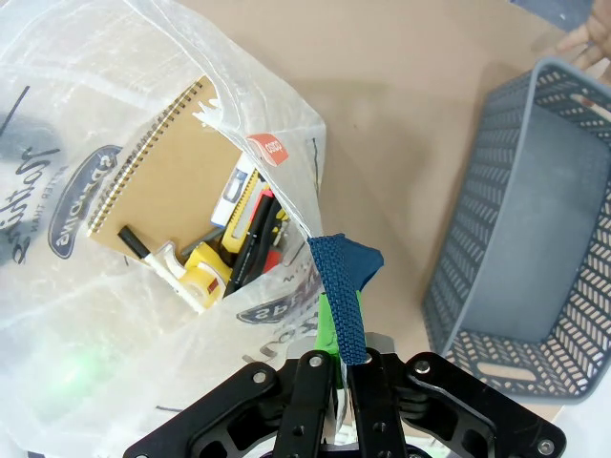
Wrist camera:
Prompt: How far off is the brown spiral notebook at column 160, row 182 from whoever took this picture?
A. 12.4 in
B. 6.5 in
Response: A

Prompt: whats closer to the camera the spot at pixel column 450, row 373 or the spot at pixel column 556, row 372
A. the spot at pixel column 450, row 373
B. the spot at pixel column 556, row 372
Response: A

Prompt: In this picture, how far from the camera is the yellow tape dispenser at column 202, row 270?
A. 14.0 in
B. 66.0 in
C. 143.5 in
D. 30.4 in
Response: A

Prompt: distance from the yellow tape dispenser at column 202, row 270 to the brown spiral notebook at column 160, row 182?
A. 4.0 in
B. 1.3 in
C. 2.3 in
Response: A

